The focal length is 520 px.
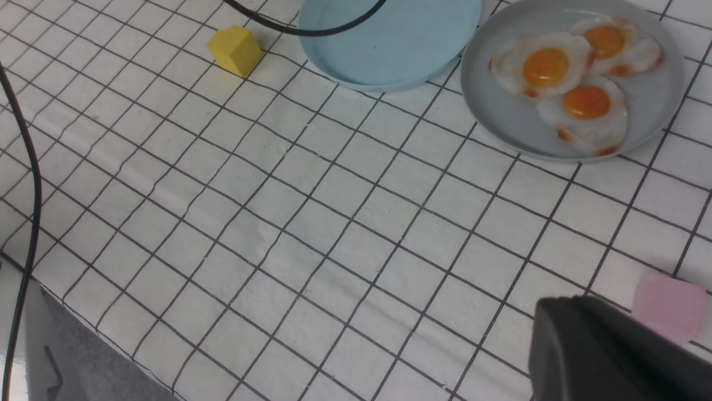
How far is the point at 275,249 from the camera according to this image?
0.460m

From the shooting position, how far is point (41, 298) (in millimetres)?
511

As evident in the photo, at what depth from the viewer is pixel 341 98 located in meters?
0.521

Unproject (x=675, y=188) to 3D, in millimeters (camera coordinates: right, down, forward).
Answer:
(253, -9, 411)

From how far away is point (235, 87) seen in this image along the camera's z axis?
1.829 ft

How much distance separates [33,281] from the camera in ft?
1.656

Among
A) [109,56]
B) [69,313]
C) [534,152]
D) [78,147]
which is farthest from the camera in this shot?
[109,56]

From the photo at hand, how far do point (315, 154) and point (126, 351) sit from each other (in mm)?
239

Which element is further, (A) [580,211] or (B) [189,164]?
(B) [189,164]

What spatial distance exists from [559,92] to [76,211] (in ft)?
1.560

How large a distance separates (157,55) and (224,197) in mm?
219

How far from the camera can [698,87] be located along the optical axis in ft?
1.471

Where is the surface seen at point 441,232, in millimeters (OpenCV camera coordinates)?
(72, 27, 435)

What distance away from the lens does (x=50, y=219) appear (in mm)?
529

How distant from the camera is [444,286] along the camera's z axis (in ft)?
1.359

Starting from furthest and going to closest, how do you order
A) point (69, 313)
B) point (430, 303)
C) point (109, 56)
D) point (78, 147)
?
point (109, 56) → point (78, 147) → point (69, 313) → point (430, 303)

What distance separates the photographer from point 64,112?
23.32 inches

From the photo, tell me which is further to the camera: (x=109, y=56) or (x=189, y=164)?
(x=109, y=56)

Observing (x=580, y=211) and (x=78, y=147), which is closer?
(x=580, y=211)

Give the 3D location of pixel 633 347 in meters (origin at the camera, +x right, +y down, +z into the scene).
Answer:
(0.045, 0.024, 0.083)

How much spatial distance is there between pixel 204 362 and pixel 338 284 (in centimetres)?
12.6

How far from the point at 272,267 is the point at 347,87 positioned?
19.4 cm

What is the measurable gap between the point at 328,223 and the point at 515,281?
165 millimetres
